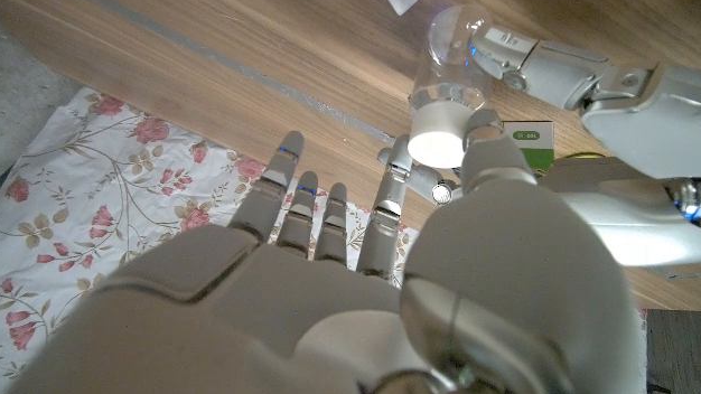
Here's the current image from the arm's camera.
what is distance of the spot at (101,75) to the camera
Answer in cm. Approx. 46 cm
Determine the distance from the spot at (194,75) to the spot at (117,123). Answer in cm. Approx. 27 cm
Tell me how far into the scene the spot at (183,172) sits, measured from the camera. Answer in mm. Approx. 528 mm
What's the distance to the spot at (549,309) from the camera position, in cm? Approx. 4 cm
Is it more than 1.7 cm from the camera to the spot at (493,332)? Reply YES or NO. YES
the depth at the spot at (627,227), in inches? Approx. 6 in
